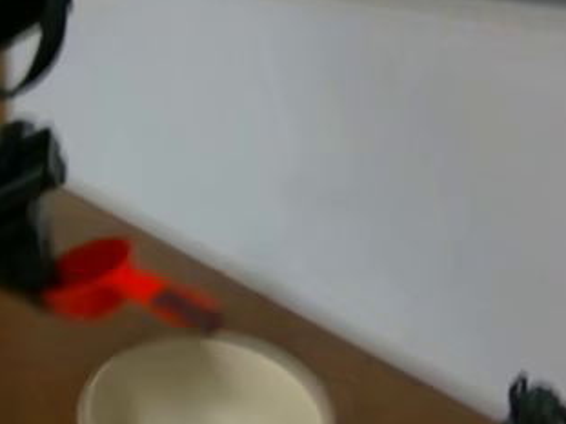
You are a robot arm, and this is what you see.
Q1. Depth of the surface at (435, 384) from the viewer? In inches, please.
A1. 24.3 in

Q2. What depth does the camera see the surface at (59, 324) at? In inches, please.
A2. 23.6 in

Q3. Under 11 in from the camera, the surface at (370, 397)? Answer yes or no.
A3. no

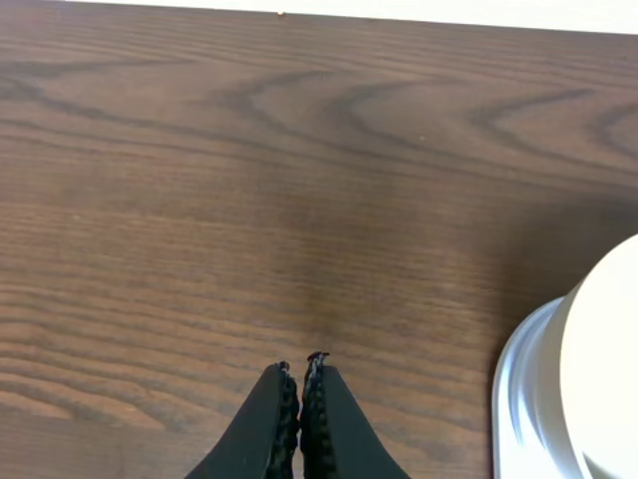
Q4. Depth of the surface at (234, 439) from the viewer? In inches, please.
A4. 2.5 in

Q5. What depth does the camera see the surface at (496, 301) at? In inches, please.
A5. 11.5 in

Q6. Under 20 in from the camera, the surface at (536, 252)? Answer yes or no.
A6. yes

